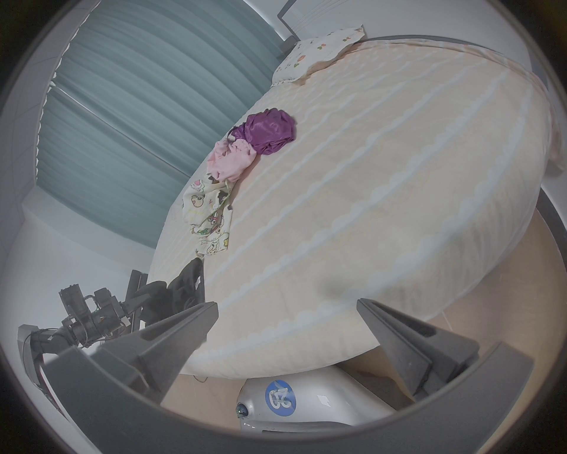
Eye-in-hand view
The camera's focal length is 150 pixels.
- Depth estimate for pixel column 379, row 181, please. (in cm) Just the number.
= 15.8
- depth of pixel column 246, row 244
(in cm) Just the number.
= 27.1
- Find the distance between pixel column 196, row 198 and pixel column 379, row 181. (in cm) Just the number.
= 38.1
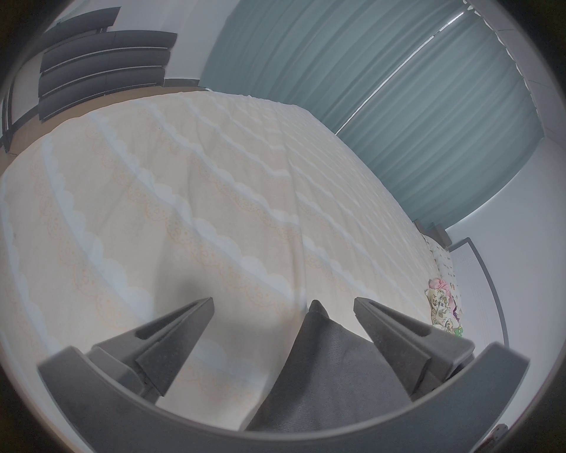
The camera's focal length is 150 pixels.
- Depth estimate for pixel column 221, row 107, please. (in cm) Just the number.
= 26.1
- depth of pixel column 142, row 211
(in cm) Just the number.
= 9.7
- Find the distance between pixel column 221, row 107 and pixel column 340, row 186. (in cm) Just the number.
= 33.3
